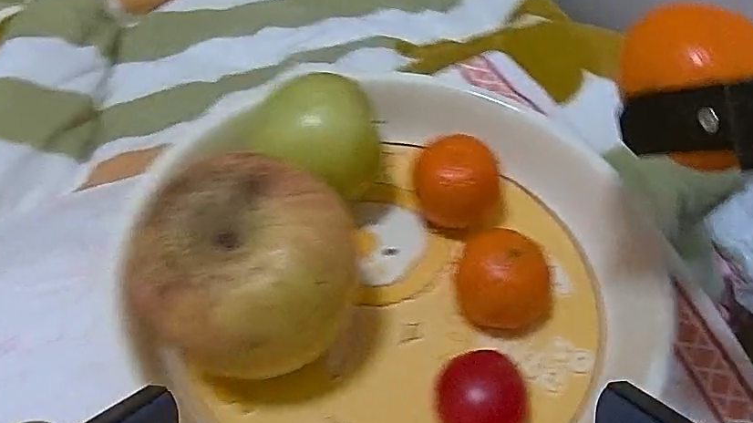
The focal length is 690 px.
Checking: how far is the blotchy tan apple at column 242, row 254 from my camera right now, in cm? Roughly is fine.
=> 19
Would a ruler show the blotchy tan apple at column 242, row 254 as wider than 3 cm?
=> Yes.
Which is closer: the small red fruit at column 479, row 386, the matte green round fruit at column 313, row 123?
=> small red fruit
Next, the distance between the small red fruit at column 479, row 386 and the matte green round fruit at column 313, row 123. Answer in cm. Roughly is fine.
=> 11
